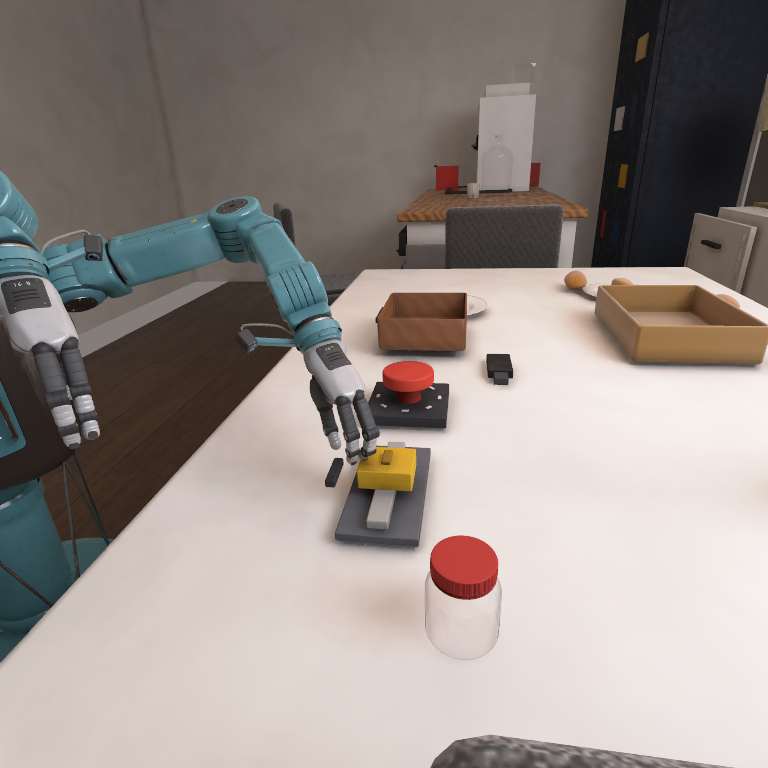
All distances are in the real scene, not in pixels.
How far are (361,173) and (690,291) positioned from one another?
4.10 m

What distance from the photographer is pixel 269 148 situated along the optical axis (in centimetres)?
485.9

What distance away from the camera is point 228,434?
843 mm

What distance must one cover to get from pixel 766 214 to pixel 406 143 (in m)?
3.15

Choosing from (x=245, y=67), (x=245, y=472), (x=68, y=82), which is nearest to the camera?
(x=245, y=472)

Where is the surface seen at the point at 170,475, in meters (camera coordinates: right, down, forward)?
(-0.888, 0.381, 2.061)

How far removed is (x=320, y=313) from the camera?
65.6 centimetres

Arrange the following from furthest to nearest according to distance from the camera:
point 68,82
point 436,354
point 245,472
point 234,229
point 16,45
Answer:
point 68,82, point 16,45, point 436,354, point 234,229, point 245,472

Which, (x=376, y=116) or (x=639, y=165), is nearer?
(x=639, y=165)

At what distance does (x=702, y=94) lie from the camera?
10.611ft

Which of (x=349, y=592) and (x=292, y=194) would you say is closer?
(x=349, y=592)

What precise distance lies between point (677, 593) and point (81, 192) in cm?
464.3

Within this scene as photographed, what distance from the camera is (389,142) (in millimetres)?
4672

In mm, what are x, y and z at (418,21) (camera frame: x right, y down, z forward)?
(296, -3108, 4249)

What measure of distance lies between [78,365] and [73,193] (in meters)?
4.20

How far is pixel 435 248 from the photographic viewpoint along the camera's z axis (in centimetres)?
262.8

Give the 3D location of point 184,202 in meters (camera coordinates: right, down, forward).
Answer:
(-2.097, -1.908, 5.209)

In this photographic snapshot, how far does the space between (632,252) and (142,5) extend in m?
4.82

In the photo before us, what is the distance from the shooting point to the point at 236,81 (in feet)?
15.28

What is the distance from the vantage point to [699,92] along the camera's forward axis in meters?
3.23

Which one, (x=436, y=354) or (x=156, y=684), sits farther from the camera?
(x=436, y=354)

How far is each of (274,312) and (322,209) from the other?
4.628 ft

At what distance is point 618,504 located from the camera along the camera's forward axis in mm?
637
